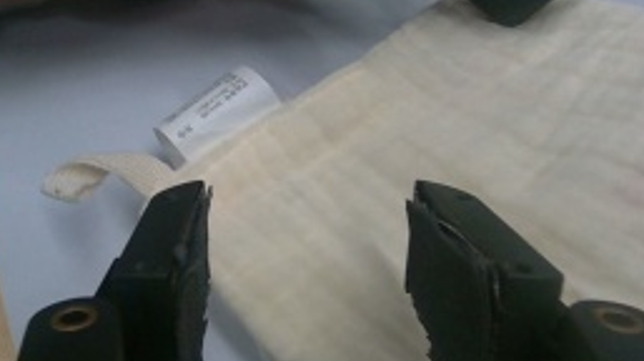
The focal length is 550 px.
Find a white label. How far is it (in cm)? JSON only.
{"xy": [239, 99], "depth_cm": 15.9}
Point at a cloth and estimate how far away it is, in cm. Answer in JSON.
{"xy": [605, 116], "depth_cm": 14.5}
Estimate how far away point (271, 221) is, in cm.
14.3
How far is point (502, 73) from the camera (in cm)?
16.0
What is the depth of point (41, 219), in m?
0.156
